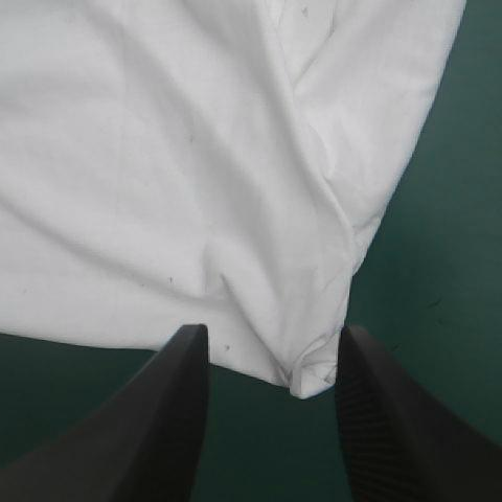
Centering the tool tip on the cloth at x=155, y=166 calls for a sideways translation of 6.4 centimeters to the left.
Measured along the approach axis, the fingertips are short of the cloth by 18.0 centimeters.
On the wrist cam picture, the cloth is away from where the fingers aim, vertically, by 0.2 centimeters up.
